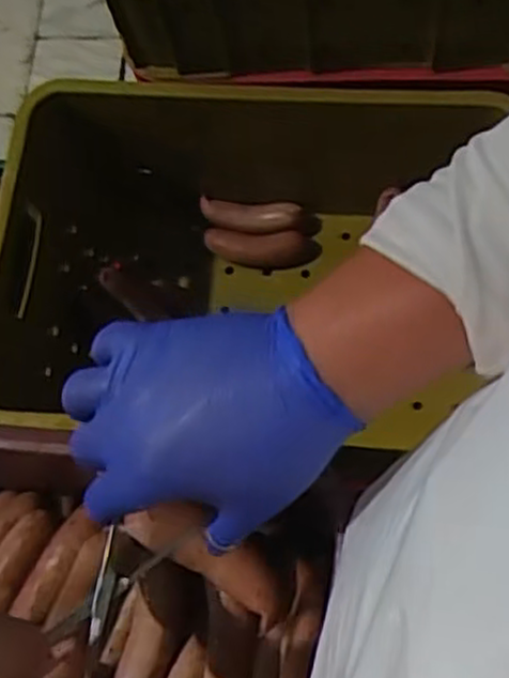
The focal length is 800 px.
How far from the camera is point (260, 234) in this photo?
0.979m

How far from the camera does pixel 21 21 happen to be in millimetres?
1789

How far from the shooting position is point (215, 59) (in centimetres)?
79.4

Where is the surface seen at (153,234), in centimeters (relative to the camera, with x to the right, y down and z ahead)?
(-12.3, -12.8, 99.5)

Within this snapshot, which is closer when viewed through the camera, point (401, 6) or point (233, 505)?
point (233, 505)

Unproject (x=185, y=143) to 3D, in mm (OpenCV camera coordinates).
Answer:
(-75, -214, 887)

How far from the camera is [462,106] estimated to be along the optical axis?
770mm

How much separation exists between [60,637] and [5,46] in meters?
1.652

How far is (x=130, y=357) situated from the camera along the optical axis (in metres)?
0.390

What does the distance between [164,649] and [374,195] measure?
0.589 metres

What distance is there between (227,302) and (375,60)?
1.174ft

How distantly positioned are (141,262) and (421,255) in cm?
71.9

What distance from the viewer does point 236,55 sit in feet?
2.577

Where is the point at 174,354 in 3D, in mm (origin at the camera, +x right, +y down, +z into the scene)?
(-37, 7, 382)

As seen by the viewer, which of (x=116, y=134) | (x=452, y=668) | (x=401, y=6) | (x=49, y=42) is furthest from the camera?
(x=49, y=42)

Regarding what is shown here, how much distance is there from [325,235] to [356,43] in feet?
0.955

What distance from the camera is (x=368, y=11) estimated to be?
0.719 metres

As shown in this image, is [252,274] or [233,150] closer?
[233,150]

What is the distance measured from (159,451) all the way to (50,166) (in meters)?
0.599

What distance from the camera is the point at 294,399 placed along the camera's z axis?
0.348 metres

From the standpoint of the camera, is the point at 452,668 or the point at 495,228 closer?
the point at 452,668

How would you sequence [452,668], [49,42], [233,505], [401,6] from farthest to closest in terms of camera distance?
1. [49,42]
2. [401,6]
3. [233,505]
4. [452,668]

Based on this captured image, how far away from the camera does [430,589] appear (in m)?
0.262
